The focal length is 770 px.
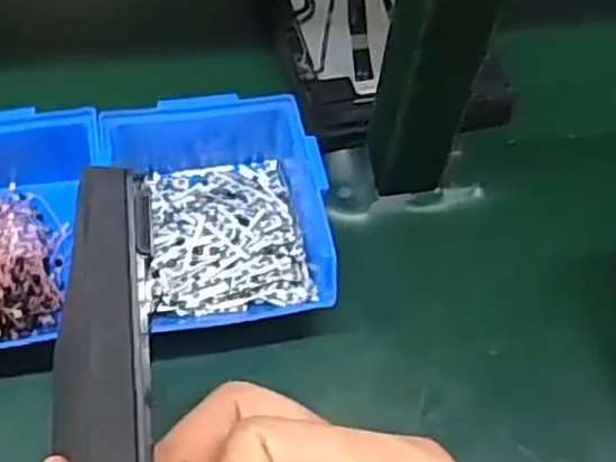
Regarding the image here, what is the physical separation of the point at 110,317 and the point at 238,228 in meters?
0.30

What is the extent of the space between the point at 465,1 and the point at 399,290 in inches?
7.29

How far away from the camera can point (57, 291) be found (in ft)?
1.48

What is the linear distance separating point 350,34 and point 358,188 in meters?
0.14

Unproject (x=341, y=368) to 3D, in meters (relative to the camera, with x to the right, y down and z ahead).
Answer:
(0.019, 0.081, 0.456)

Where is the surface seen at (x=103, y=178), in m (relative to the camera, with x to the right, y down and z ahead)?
(-0.051, -0.013, 0.188)

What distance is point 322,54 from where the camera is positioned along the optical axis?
57.7 cm

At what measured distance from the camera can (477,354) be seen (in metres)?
0.46

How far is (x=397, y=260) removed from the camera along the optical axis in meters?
0.49

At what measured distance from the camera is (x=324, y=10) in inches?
23.72

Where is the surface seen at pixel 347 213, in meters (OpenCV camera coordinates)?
(0.026, -0.013, 0.514)

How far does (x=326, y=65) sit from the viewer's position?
57.1cm

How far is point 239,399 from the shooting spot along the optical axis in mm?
210

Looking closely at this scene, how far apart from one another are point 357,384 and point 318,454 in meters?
0.28

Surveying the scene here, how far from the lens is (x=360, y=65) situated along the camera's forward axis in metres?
0.57

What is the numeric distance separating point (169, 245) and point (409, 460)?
304 millimetres

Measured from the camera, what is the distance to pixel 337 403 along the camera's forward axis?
1.484 feet
